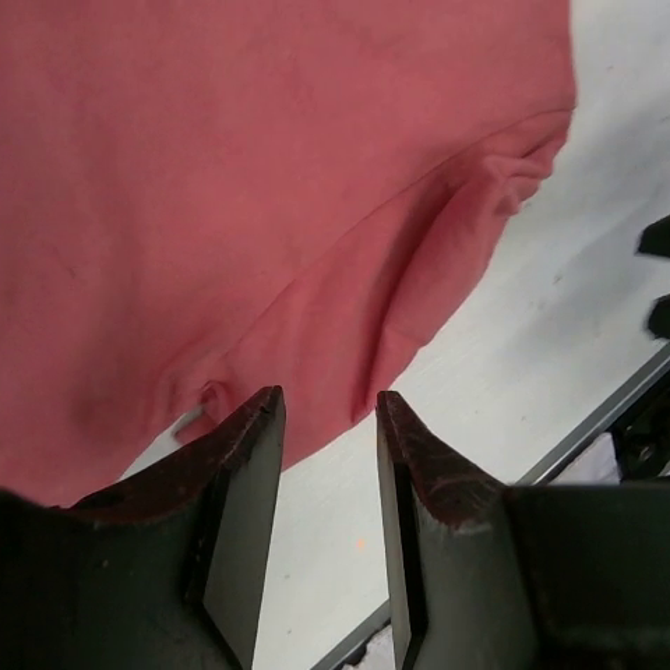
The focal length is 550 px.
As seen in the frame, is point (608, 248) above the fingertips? Yes.
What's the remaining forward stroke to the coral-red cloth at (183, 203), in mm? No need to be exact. Roughly 67 millimetres.
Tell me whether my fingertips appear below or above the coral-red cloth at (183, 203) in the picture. The fingertips appear below the coral-red cloth at (183, 203) in the picture.
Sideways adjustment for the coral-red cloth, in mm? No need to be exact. That's 49 millimetres to the left.
